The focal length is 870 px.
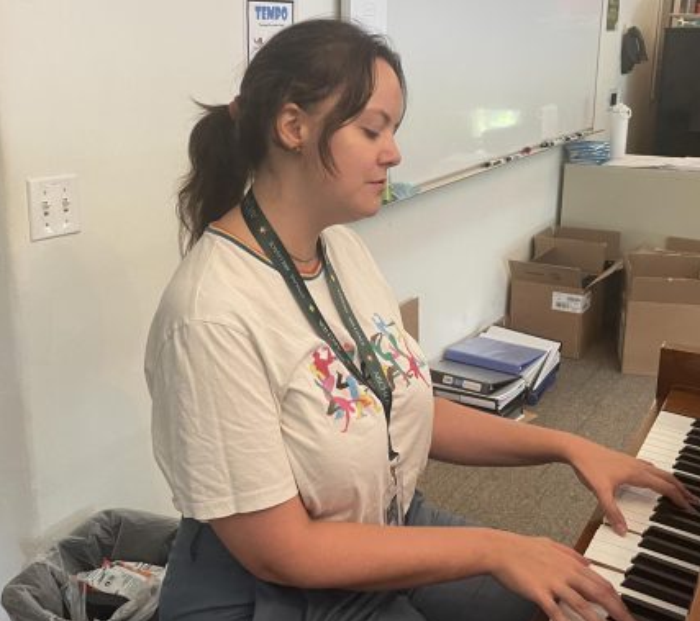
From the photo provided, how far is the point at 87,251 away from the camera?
1596 mm

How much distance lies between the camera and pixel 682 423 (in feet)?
4.51

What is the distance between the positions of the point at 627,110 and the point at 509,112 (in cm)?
125

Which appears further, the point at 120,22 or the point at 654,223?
the point at 654,223

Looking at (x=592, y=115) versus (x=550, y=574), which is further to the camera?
(x=592, y=115)

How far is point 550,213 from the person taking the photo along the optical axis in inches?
154

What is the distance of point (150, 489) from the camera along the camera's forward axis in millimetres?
1853

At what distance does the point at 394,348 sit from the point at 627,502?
382mm

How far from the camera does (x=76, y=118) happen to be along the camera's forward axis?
4.98 ft

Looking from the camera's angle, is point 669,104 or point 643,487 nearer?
point 643,487

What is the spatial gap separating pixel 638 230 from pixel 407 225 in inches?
60.8

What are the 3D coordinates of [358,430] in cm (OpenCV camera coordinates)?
(1, 14, 104)

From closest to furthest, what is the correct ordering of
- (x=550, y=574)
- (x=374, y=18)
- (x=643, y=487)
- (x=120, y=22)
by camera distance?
(x=550, y=574), (x=643, y=487), (x=120, y=22), (x=374, y=18)

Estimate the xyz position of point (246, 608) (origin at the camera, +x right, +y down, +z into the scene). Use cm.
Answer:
(-12, 35, 104)

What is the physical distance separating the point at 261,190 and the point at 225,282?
0.15 m

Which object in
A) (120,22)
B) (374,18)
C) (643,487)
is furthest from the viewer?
(374,18)

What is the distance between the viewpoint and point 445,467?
2688 millimetres

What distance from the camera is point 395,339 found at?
120cm

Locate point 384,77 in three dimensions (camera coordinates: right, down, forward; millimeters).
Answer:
(42, -286, 1054)

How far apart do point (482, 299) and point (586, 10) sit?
4.66 feet

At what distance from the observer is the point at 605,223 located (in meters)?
3.87

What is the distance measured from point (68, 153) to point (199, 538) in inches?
29.9

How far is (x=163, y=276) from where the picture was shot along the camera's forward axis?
1.76 metres
